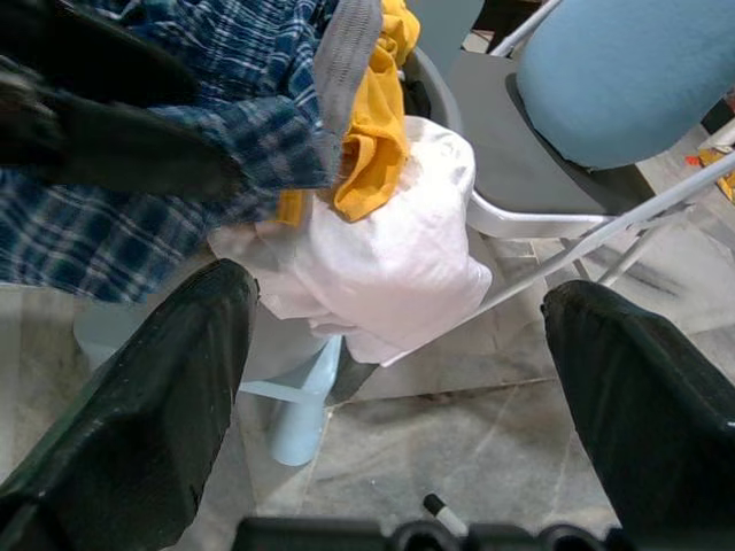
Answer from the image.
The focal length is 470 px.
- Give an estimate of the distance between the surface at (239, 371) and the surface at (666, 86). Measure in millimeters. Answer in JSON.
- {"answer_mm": 699}
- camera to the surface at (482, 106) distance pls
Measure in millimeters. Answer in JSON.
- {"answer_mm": 725}
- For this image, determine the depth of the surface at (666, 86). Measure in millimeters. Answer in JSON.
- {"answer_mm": 599}
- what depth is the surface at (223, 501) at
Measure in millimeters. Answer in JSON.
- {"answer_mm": 714}
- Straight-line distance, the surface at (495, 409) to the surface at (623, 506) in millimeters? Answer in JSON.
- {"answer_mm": 895}
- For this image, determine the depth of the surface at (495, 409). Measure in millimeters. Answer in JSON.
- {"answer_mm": 916}
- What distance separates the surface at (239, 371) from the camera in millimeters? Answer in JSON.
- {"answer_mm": 93}
